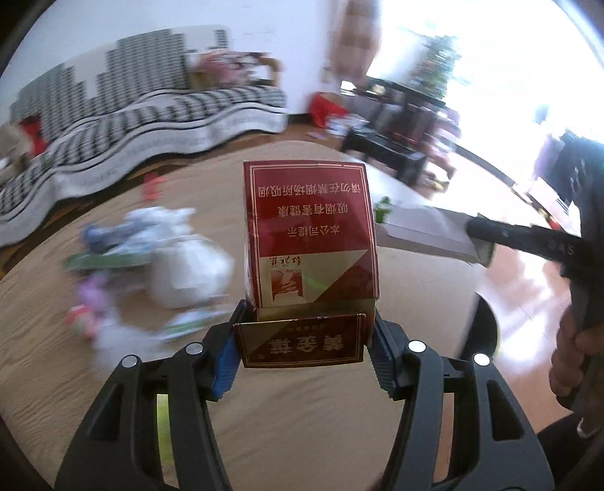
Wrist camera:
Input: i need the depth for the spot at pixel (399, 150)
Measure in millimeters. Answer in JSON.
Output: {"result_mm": 1089}
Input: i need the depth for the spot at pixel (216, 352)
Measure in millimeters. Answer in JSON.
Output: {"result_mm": 74}
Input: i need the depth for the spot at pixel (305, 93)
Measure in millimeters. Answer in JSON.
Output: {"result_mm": 1836}
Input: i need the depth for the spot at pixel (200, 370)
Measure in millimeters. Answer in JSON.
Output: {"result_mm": 66}
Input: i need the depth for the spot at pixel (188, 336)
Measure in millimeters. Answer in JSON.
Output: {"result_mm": 189}
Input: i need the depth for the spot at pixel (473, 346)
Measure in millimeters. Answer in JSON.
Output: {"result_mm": 213}
